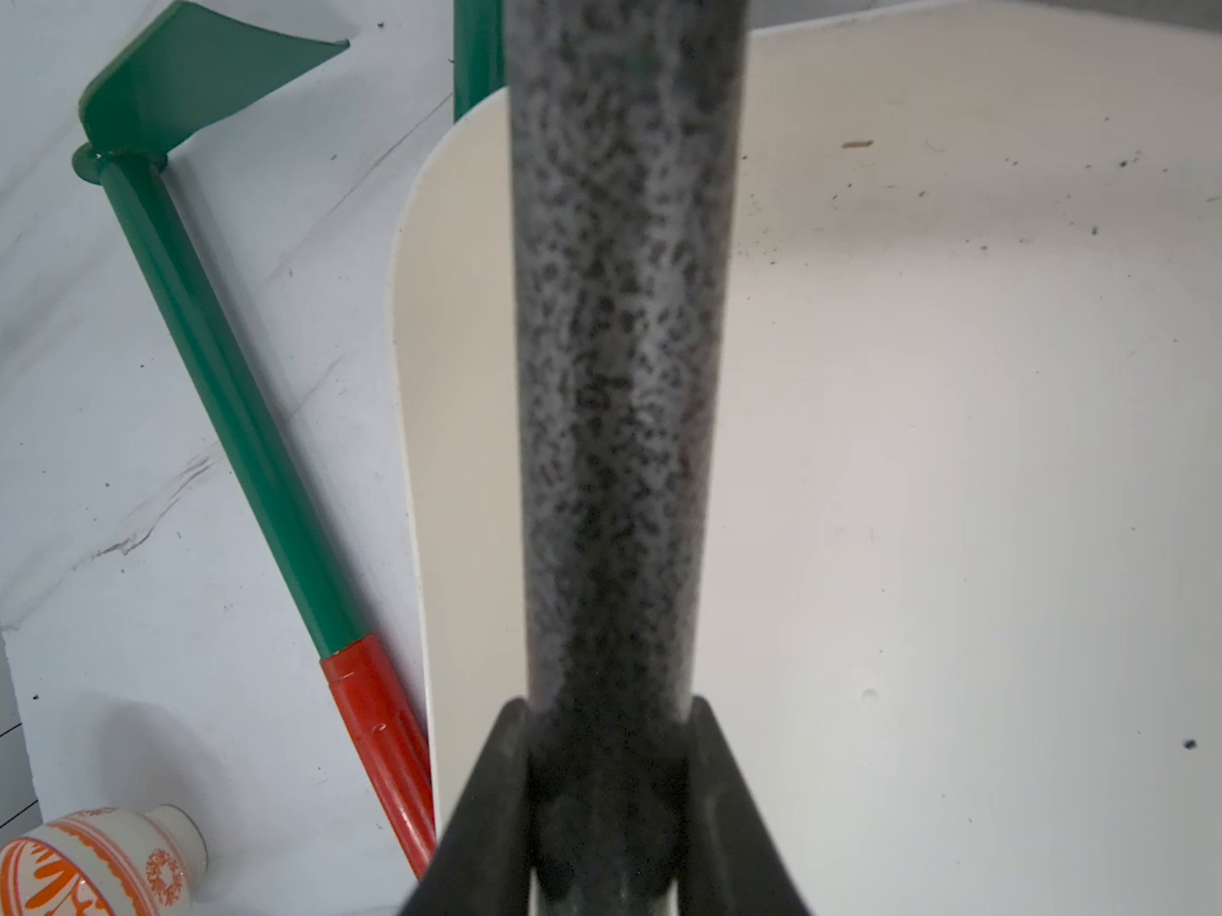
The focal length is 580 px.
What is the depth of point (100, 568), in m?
0.330
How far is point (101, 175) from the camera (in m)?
0.258
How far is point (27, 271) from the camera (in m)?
0.319
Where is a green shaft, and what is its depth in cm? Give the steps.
Position in the image: (134, 185)
Edges: (119, 154), (347, 645)
Apparent size = sqrt((347 - 119)**2 + (645 - 154)**2) = 541 px
Physical size ~ 22.5 cm
Depth = focal length * physical size / apparent size = 580 * 22.5 / 541 = 24.1 cm
